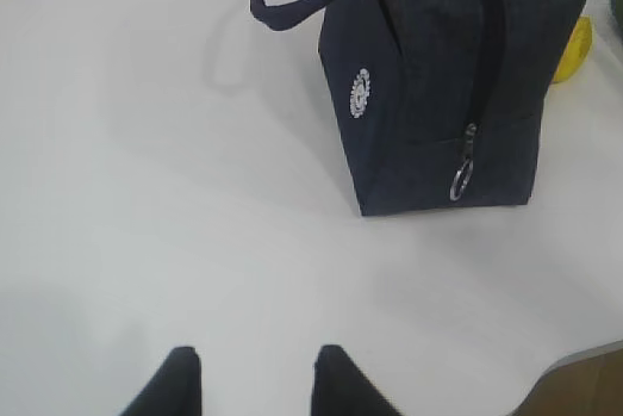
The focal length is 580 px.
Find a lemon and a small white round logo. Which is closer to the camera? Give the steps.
Lemon: at (581, 38), depth: about 49.1 cm
Small white round logo: at (361, 86), depth: about 42.5 cm
Compare the depths: 42.5 < 49.1
Closer to the camera: small white round logo
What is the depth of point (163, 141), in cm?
51.2
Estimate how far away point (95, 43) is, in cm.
60.5
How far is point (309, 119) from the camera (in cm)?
50.9
